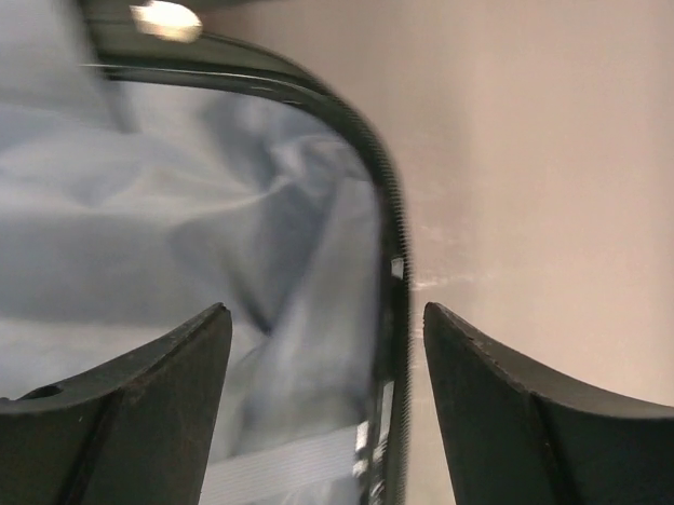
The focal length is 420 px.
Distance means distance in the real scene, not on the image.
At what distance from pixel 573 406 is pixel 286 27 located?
10.58 inches

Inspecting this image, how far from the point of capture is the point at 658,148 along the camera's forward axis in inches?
11.58

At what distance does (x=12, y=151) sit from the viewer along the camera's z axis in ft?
0.797

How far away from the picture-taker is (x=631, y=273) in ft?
0.987

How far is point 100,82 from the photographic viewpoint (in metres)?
0.219

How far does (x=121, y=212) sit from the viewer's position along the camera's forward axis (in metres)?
0.253

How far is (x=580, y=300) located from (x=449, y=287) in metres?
0.098

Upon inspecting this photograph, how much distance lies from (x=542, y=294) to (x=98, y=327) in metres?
0.291

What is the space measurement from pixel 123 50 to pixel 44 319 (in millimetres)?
163

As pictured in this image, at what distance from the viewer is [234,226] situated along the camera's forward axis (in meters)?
0.254

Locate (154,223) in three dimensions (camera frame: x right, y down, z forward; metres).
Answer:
(-0.109, -0.017, 0.253)

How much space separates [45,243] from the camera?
0.822 ft

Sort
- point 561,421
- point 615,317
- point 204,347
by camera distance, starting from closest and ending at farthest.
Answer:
point 561,421, point 204,347, point 615,317

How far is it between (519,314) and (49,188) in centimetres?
31.4

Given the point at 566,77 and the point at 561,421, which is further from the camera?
the point at 566,77

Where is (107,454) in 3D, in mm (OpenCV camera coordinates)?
(-37, 33, 67)

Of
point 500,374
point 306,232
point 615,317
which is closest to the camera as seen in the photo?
point 500,374

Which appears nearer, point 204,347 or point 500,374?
point 500,374

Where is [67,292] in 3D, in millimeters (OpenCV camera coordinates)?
(-160, 24, 250)

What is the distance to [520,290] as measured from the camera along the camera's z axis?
294mm

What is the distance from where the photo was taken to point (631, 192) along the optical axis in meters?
0.295

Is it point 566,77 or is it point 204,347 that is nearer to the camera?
point 204,347

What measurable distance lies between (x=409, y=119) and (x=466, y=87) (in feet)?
0.142
